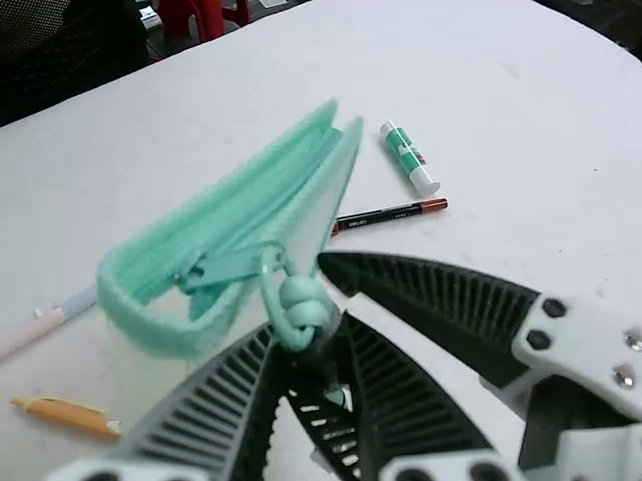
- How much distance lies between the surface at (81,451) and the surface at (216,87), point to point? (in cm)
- 34.8 centimetres
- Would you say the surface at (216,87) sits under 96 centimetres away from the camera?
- yes
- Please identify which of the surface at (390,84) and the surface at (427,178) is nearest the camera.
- the surface at (427,178)
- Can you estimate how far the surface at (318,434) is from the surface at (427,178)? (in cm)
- 30.0 centimetres
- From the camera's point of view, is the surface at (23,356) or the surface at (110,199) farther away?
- the surface at (110,199)
